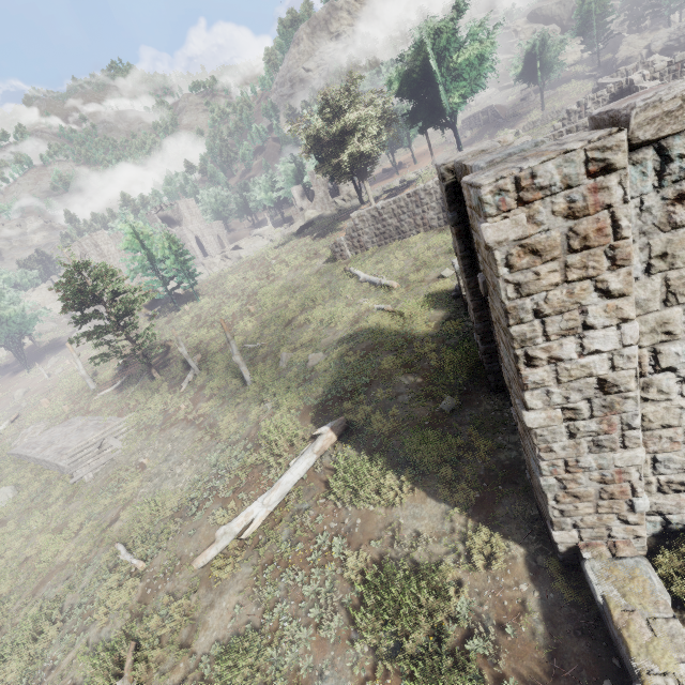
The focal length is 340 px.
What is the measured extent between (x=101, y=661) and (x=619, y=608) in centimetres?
1047

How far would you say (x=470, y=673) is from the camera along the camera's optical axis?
5.61 metres

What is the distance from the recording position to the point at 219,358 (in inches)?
880

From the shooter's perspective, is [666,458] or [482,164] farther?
[666,458]

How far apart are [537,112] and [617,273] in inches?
2284

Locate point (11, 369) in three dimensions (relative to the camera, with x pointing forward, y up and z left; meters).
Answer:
(55.56, -4.43, 53.74)

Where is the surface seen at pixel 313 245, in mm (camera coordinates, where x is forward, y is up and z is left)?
(33875, 9580, 2911)

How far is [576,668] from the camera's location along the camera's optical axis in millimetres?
5086

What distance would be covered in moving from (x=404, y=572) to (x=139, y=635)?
656 centimetres

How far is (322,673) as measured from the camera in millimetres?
6363

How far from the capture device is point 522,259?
12.3 ft

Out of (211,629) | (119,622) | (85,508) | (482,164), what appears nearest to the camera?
(482,164)

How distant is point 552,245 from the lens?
11.9ft

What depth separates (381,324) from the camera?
51.2 ft

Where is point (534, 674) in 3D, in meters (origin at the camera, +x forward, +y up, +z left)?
(5.25, -5.09, -2.94)

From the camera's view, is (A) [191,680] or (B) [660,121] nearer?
(B) [660,121]

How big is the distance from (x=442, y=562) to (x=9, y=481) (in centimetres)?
2813

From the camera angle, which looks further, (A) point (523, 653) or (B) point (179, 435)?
(B) point (179, 435)

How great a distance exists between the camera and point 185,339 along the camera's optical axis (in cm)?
2962

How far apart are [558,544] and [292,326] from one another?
1759cm

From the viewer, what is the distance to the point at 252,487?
1062 cm

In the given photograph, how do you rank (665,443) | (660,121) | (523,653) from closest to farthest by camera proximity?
1. (660,121)
2. (665,443)
3. (523,653)

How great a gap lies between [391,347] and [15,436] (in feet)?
116
